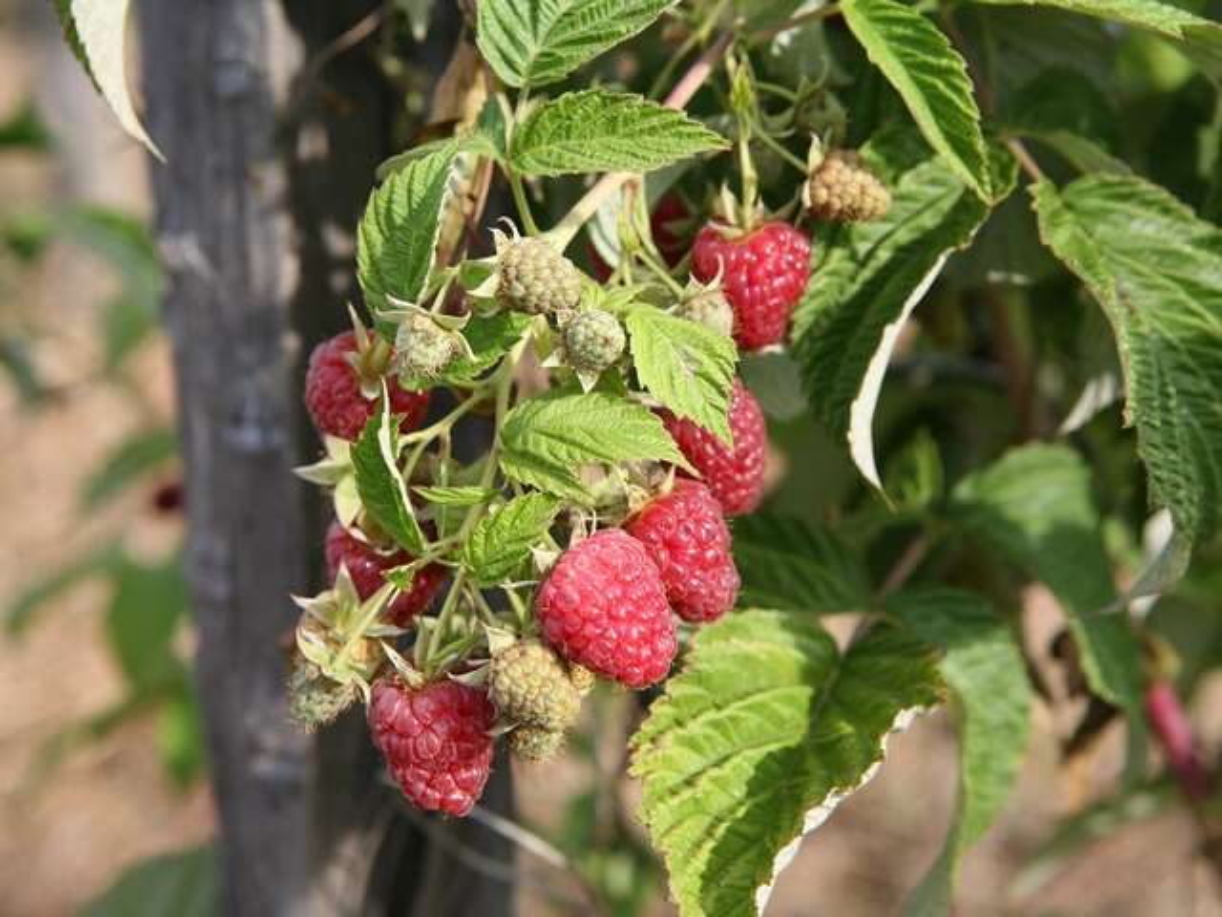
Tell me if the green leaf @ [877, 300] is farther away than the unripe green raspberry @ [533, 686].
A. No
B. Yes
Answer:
B
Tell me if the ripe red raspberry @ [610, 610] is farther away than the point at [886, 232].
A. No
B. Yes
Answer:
A
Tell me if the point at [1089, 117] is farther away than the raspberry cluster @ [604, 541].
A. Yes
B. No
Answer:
A
